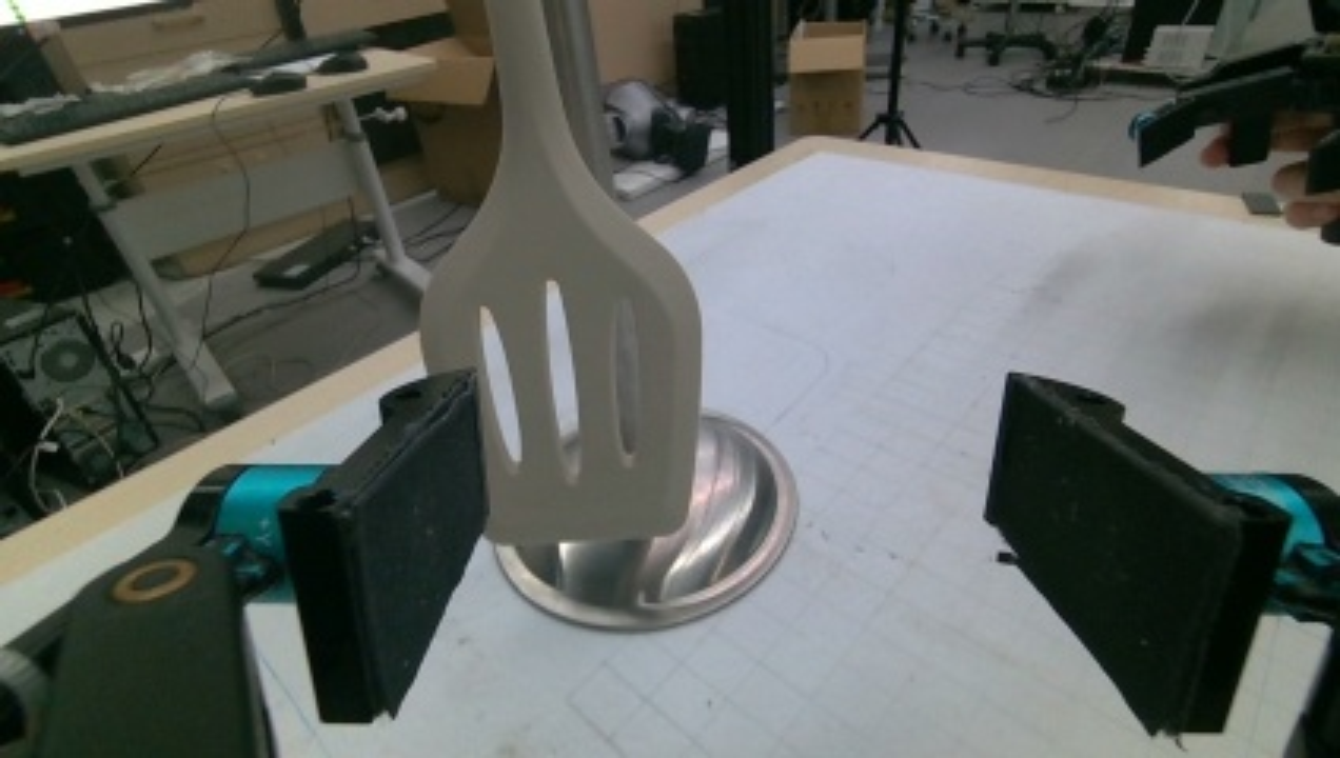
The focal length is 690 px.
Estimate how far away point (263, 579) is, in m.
0.073
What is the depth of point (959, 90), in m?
3.284
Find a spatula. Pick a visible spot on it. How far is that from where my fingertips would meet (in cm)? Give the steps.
Where the fingertips would meet: at (728, 424), depth ≈ 11.4 cm
Spatula: at (592, 481), depth ≈ 20.1 cm
Forward = object depth - fingertip depth = 20.1 - 11.4 = 8.7 cm
Right of the fingertips ≈ -3.2 cm
Down from the fingertips ≈ 2.3 cm
Straight-line distance = sqrt(forward^2 + right^2 + down^2) = sqrt(8.7^2 + (-3.2)^2 + 2.3^2) = 9.6 cm
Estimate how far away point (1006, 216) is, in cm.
56.8
